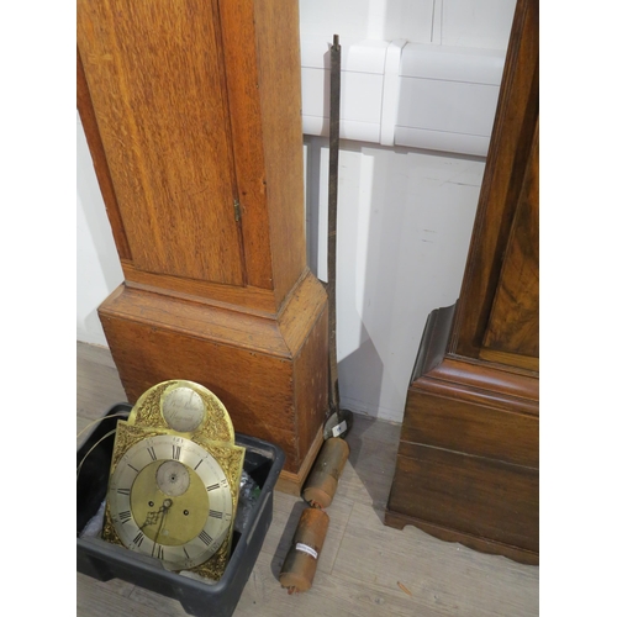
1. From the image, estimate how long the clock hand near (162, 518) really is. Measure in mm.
122
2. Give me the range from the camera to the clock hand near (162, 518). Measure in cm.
170.4
